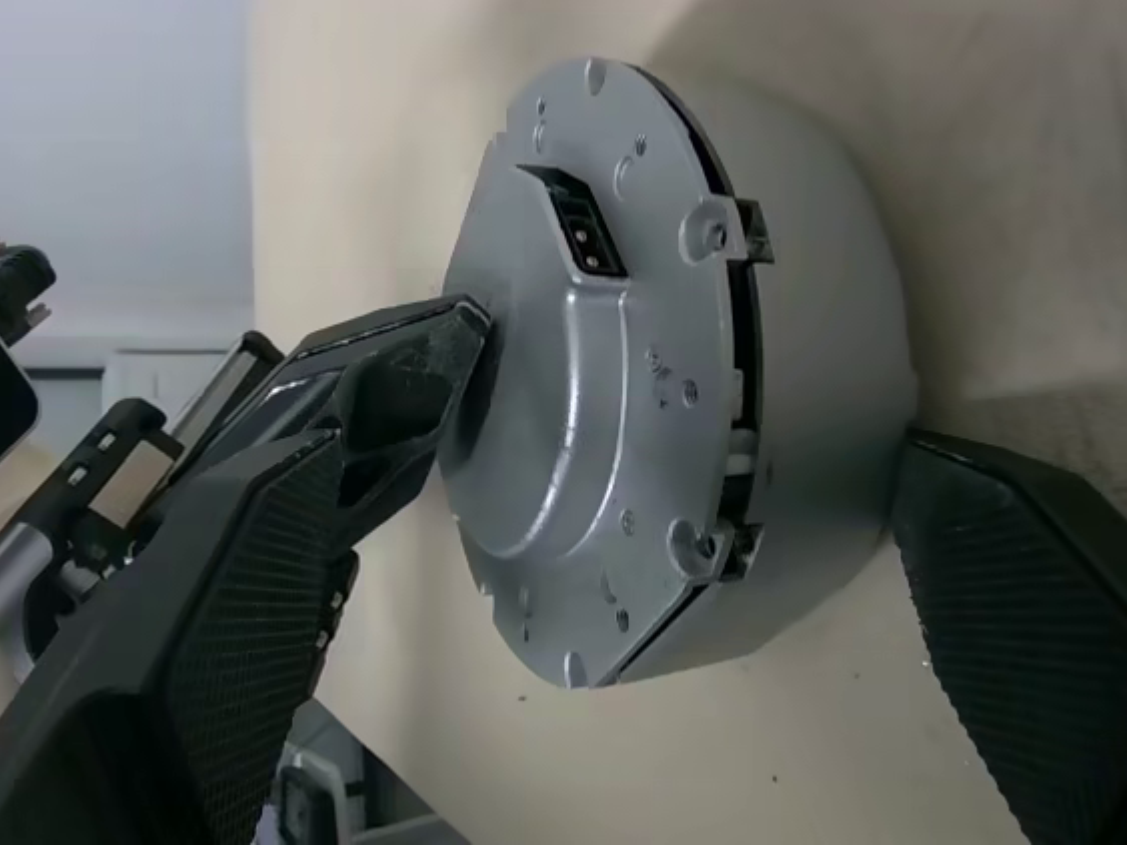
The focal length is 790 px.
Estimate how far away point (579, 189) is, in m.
0.104
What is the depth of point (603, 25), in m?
0.157
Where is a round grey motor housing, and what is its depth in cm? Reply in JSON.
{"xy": [669, 453], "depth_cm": 8.5}
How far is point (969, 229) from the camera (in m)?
0.090
